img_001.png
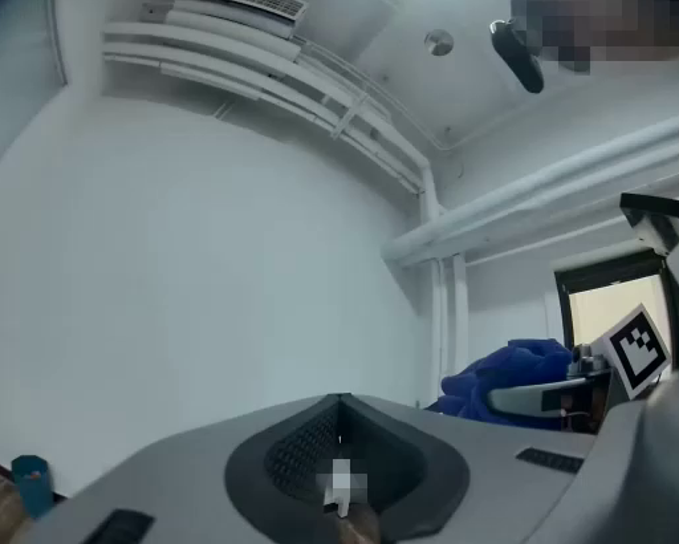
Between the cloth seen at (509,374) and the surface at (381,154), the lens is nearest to the cloth seen at (509,374).
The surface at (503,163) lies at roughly 53.6 inches from the camera.
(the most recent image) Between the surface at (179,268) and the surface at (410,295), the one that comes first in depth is the surface at (179,268).
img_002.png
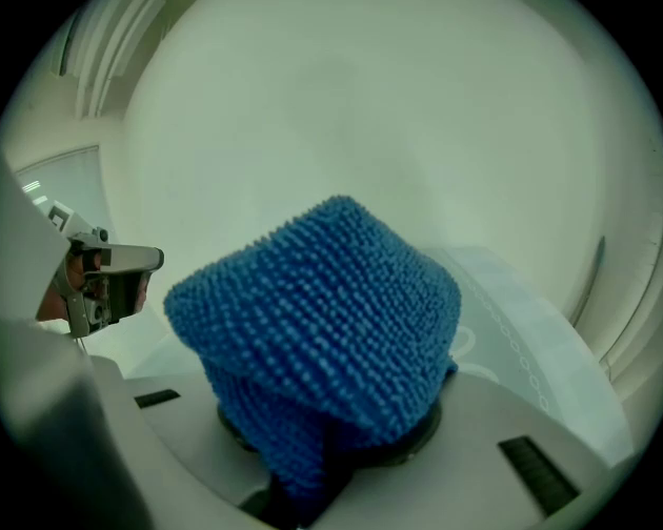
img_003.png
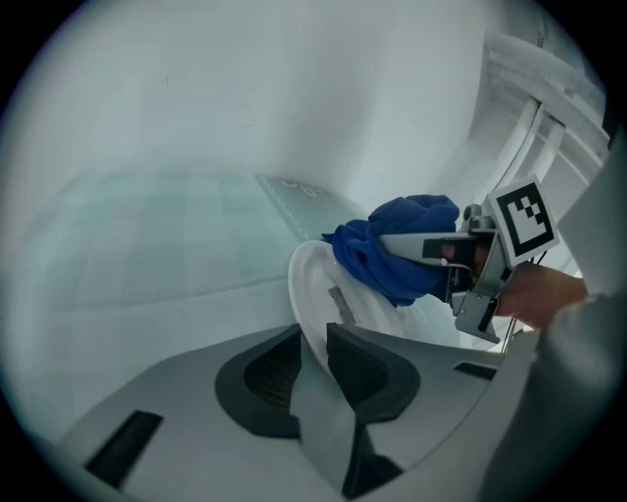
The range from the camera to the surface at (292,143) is 12.3 inches.
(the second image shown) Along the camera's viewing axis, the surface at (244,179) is 19.7 inches out.
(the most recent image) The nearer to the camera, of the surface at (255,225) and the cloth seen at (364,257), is the cloth seen at (364,257).
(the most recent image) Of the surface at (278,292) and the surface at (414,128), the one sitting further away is the surface at (414,128).
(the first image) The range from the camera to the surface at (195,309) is 34.0 inches.
